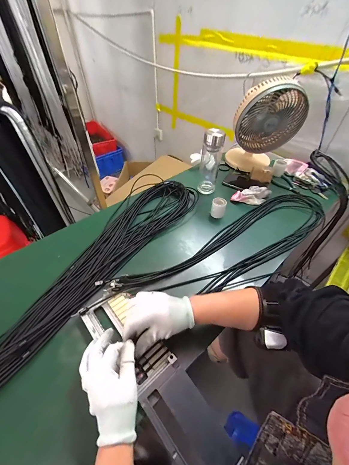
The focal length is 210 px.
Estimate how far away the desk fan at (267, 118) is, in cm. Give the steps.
Edge pixels: (299, 84), (225, 161)
Real span ≈ 39.8 cm
Span in pixels = √((299 − 225)² + (161 − 84)²) = 107 px
Depth = focal length × real span / span in pixels = 210 × 39.8 / 107 = 78.1 cm
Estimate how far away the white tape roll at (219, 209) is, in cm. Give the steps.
Edge pixels: (220, 197), (215, 219)
Real span ≈ 7.2 cm
Span in pixels = √((220 − 215)² + (219 − 197)²) = 23 px
Depth = focal length × real span / span in pixels = 210 × 7.2 / 23 = 65.7 cm
